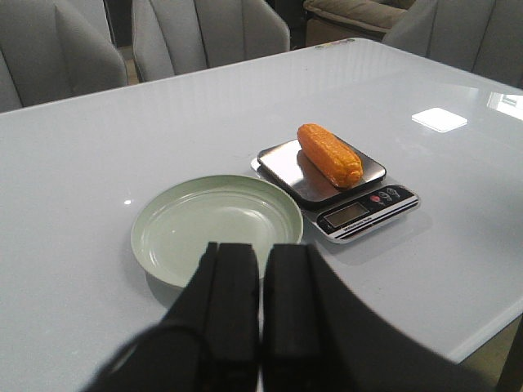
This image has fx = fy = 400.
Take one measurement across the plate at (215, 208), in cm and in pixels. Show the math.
Physical size ≈ 19.6 cm
Opposite edges: (131, 240), (301, 217)
Size in the image = √((301 - 131)² + (240 - 217)²) = 172 px
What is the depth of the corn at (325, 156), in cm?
52.2
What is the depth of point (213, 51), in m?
1.265
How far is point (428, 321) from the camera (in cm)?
39.2
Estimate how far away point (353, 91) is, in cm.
85.2
